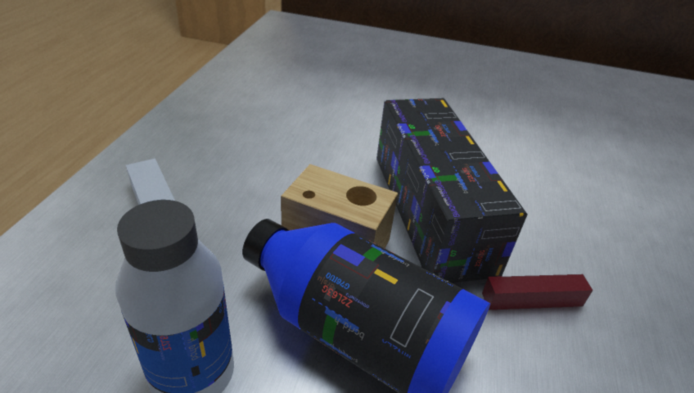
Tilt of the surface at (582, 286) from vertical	89°
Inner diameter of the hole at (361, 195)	0.8 in
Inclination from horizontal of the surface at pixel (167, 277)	66°
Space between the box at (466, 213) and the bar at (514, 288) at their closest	0.4 in
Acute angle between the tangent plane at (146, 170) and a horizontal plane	0°
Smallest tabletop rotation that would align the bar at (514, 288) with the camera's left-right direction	6°
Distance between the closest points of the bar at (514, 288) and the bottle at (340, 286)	1.4 in
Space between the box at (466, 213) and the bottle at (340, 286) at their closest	1.1 in
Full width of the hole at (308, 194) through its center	0.3 in
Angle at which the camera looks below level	39°
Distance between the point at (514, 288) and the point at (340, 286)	5.0 in
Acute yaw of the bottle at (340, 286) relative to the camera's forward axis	59°
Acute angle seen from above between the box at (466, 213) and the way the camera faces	15°
